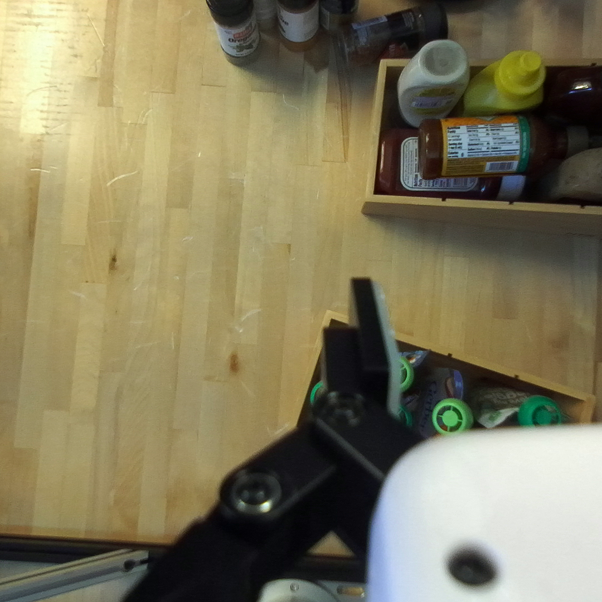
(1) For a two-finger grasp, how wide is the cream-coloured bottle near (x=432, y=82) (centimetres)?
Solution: 5.7 centimetres.
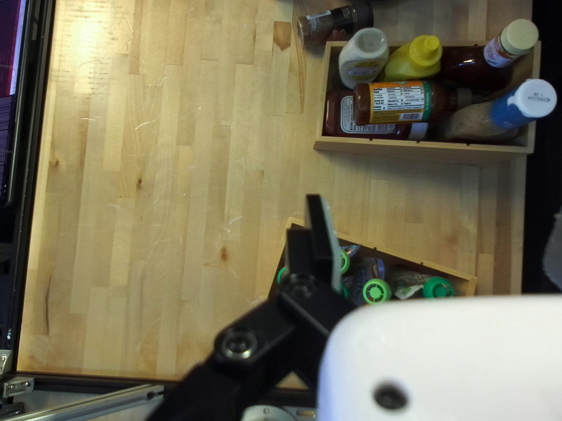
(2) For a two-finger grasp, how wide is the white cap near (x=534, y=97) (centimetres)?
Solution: 4.3 centimetres.
